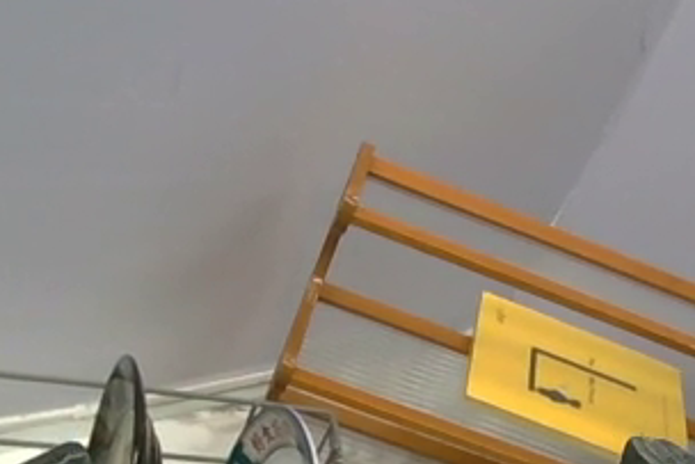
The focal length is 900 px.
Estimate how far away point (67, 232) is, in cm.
69.0
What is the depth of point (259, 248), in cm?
82.7
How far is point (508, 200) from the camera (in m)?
1.01
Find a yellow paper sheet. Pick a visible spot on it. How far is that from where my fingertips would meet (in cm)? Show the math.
Where the fingertips would meet: pixel (358, 459), depth ~ 14.9 cm
Yellow paper sheet: pixel (538, 369), depth ~ 81.9 cm
Forward = object depth - fingertip depth = 81.9 - 14.9 = 67.0 cm
Right of the fingertips ~ 13.2 cm
Down from the fingertips ~ 0.1 cm
Distance = sqrt(forward**2 + right**2 + down**2) = sqrt(67.0**2 + 13.2**2 + 0.1**2) = 68.3 cm
